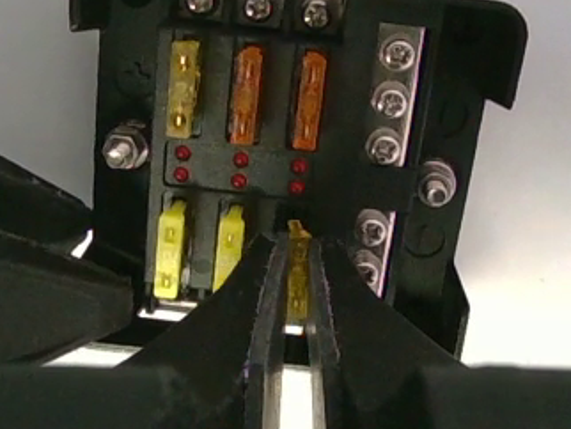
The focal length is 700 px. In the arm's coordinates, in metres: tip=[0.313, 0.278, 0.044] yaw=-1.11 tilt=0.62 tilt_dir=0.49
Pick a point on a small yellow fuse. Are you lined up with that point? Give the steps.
Small yellow fuse: at (298, 240)
Where the gripper would land if lowered straight down: (283, 250)
Offset right in the image ≈ 0.004 m
Offset up in the image ≈ 0.003 m
Image right, in the arm's axes = (cos(yaw), sin(yaw)) = (cos(-1.11), sin(-1.11)) = (0.445, -0.896)
Image up, in the arm's axes = (-sin(yaw), cos(yaw)) = (0.896, 0.445)
Move = offset right × image right + offset up × image up = 0.004 × (0.445, -0.896) + 0.003 × (0.896, 0.445) = (0.004, -0.002) m
Goal = tip + move = (0.313, 0.278) + (0.004, -0.002) = (0.317, 0.276) m
Length of the move = √(0.004² + (-0.002)²) = 0.004 m
Lined up (within 0.02 m)? 0.004 < 0.02, so yes
